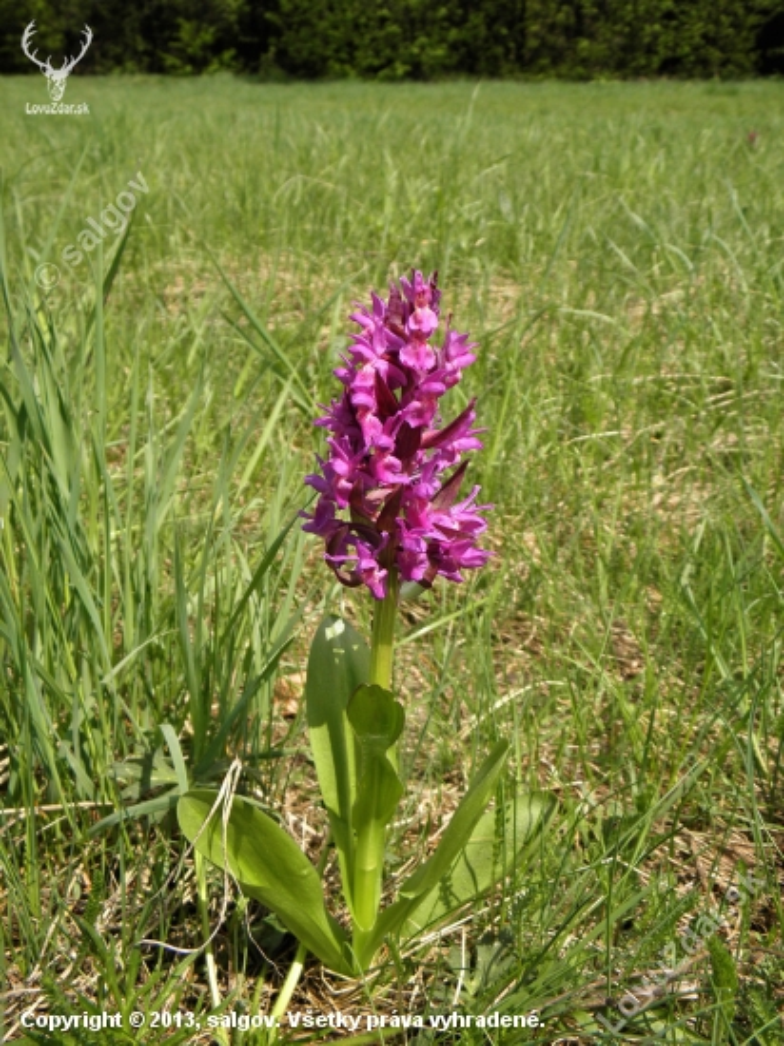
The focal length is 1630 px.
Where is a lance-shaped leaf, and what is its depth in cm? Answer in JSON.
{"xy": [332, 725], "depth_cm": 46.2}
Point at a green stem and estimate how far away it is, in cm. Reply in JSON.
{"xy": [373, 833], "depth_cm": 43.8}
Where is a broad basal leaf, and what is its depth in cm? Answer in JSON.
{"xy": [440, 856], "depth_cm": 42.7}
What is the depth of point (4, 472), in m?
0.49
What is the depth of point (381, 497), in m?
0.42
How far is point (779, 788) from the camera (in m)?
0.52
